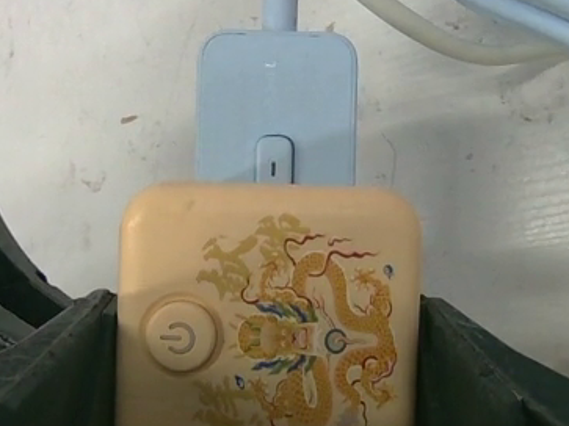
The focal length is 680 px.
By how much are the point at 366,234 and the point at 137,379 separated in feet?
0.157

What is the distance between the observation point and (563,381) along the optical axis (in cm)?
9.4

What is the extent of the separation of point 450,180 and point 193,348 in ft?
0.530

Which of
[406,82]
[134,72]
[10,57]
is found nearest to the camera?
[406,82]

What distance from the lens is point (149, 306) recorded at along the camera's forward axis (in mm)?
120

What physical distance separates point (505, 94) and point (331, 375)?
163 mm

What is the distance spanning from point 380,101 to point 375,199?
16.1cm

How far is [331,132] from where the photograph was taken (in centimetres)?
17.4

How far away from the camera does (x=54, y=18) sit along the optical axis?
409 millimetres

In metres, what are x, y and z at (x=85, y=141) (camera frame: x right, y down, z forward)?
(-0.112, -0.040, 0.381)

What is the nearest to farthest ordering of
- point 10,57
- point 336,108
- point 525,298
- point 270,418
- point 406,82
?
point 270,418, point 336,108, point 525,298, point 406,82, point 10,57

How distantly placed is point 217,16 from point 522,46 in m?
0.153

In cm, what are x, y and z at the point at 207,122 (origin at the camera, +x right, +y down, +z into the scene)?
(-2.0, -2.3, 17.8)

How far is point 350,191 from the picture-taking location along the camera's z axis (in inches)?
4.84

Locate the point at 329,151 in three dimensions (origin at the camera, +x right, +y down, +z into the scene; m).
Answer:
(0.011, -0.016, 0.172)

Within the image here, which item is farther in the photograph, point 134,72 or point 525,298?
point 134,72

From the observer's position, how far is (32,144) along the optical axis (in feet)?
1.343

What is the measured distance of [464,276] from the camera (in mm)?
249

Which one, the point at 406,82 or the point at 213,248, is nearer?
the point at 213,248

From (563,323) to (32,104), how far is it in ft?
1.069

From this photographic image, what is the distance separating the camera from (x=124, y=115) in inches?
14.34

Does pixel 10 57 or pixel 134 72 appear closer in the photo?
pixel 134 72

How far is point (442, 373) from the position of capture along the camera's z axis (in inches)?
4.53
